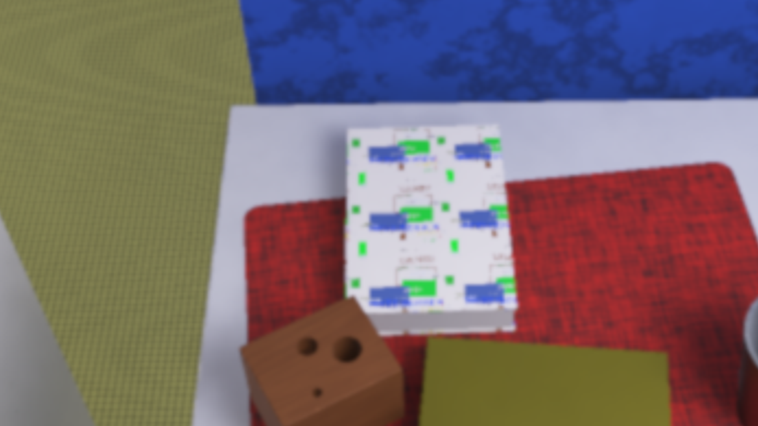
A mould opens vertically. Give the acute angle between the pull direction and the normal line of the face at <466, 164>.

0 degrees.

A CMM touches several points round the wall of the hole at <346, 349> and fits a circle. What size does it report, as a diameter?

22 millimeters.

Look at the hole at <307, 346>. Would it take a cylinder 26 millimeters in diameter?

No.

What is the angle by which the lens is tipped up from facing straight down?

39 degrees.

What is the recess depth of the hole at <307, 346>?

15 millimeters.

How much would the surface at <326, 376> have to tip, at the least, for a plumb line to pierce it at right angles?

1 degree.

